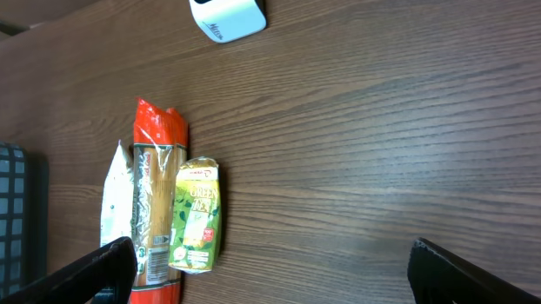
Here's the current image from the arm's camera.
[INFO] the spot at (x=11, y=92) behind the spot at (x=204, y=237) (depth): 33.6 cm
[INFO] the spot at (x=16, y=69) behind the spot at (x=143, y=240) (depth): 32.7 cm
[INFO] the spot at (x=95, y=115) behind the spot at (x=448, y=171) (depth): 24.9 cm
[INFO] real distance the spot at (x=95, y=115) to the spot at (x=143, y=240): 29.9 cm
[INFO] the spot at (x=501, y=274) camera range: 24.9 cm
[INFO] real distance the spot at (x=204, y=237) to the spot at (x=448, y=171): 27.6 cm
[INFO] the spot at (x=16, y=69) to the spot at (x=11, y=92) straight line: 6.0 cm
